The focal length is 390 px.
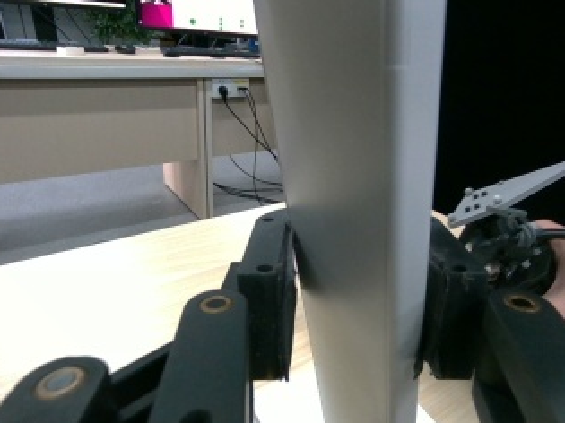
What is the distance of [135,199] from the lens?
2.190 meters

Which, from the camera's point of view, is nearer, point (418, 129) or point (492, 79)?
point (418, 129)

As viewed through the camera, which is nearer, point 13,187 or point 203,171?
point 203,171

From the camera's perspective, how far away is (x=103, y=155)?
62.50 inches

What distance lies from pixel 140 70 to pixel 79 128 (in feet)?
1.021

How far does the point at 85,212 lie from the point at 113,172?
55.3cm

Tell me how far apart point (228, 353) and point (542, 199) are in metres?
1.303

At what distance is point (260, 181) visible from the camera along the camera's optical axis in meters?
2.439

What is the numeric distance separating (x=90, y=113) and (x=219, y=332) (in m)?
1.636

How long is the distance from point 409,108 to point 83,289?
0.437 m

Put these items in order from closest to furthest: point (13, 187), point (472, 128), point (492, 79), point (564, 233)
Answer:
point (564, 233)
point (492, 79)
point (472, 128)
point (13, 187)

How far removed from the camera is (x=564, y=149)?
1.025 metres

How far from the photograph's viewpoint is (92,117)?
1505 millimetres

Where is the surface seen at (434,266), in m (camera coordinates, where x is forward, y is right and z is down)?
(0.079, 0.032, 0.012)

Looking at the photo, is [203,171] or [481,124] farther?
[203,171]

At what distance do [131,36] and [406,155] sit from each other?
4383 millimetres

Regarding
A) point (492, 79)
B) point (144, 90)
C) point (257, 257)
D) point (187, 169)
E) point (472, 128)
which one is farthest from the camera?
point (187, 169)

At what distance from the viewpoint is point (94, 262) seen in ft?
1.524

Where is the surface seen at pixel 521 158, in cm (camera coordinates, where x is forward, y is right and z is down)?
(112.2, 72.4, -16.1)

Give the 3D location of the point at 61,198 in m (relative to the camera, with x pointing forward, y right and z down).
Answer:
(2.163, -1.168, -0.071)

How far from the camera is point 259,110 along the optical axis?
184.1cm

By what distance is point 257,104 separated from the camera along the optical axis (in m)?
1.825

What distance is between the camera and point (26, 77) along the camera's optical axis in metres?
1.327
